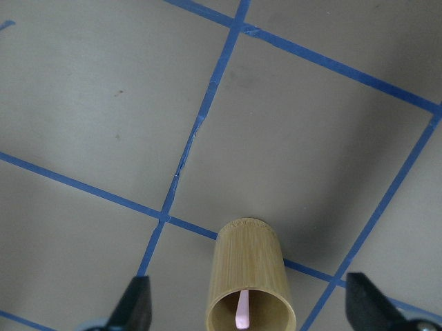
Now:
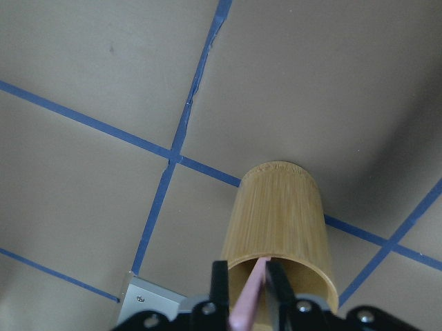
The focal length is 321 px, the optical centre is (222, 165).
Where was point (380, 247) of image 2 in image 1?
[328, 283]
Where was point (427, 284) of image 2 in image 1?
hidden
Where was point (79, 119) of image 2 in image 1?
[85, 189]
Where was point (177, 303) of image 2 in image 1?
out of view
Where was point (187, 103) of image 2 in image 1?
[175, 176]
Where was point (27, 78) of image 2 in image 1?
[43, 157]
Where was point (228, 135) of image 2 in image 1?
[208, 199]
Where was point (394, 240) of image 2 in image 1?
[338, 276]
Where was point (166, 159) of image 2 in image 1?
[157, 219]
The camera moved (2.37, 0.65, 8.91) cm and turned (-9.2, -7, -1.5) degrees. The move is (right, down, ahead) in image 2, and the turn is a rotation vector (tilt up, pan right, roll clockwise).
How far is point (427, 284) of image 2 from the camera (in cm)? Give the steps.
Match in image 1: hidden, so can't triangulate
Depth: about 33.8 cm
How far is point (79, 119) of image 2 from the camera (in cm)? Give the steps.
Match in image 1: (85, 189)
Lens distortion: small
Without the rotation = (85, 189) rotated by (9.2, 7, 1.5) degrees = (129, 134)
Disparity in x = 129 - 79 = 50 px
Pixels from centre = 129 - 222 = -93 px
Depth = (focal length * move right - pixels from centre * move ahead) / disparity = (321 * 2.37 - (-93) * 8.91) / 50 = (760.77 - (-828.63)) / 50 = 1589.4 / 50 = 31.8 cm
